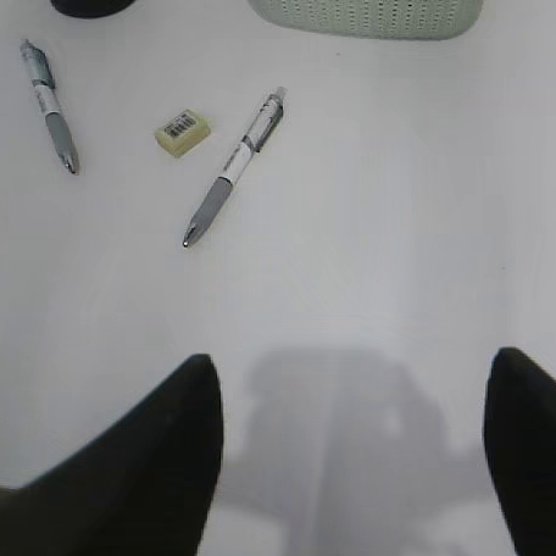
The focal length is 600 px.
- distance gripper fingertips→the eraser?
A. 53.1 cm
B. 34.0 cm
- B. 34.0 cm
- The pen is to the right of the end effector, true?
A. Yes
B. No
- B. No
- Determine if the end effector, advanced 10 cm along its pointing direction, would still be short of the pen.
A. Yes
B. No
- A. Yes
